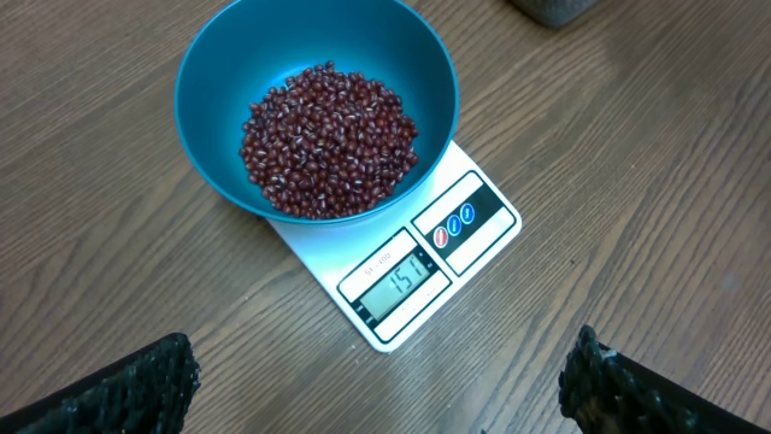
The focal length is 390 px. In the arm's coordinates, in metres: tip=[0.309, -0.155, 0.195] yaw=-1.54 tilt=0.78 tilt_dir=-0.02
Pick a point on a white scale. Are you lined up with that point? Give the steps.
White scale: at (392, 261)
Spot straight below the gripper: (371, 350)
Error right in the picture ≈ 0.013 m
Error up in the picture ≈ 0.063 m
Picture right, in the arm's axes = (cos(yaw), sin(yaw)) = (cos(-1.54), sin(-1.54)) = (0.031, -1.000)
Picture up, in the arm's axes = (-sin(yaw), cos(yaw)) = (1.000, 0.031)
Move = error right * picture right + error up * picture up = 0.013 * (0.031, -1.000) + 0.063 * (1.000, 0.031) = (0.063, -0.011) m
Goal = tip + move = (0.309, -0.155) + (0.063, -0.011) = (0.372, -0.166) m
Length of the move = sqrt(0.063^2 + (-0.011)^2) = 0.064 m
Lined up (within 0.02 m)? 0.064 >= 0.02, so no
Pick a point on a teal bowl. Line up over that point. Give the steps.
Teal bowl: at (266, 37)
Spot straight below the gripper: (371, 350)
Error right in the picture ≈ -0.080 m
Error up in the picture ≈ 0.209 m
Picture right, in the arm's axes = (cos(yaw), sin(yaw)) = (cos(-1.54), sin(-1.54)) = (0.031, -1.000)
Picture up, in the arm's axes = (-sin(yaw), cos(yaw)) = (1.000, 0.031)
Move = error right * picture right + error up * picture up = -0.080 * (0.031, -1.000) + 0.209 * (1.000, 0.031) = (0.207, 0.086) m
Goal = tip + move = (0.309, -0.155) + (0.207, 0.086) = (0.516, -0.069) m
Length of the move = sqrt(0.207^2 + 0.086^2) = 0.224 m
Lined up before moving (within 0.02 m)? 0.224 >= 0.02, so no
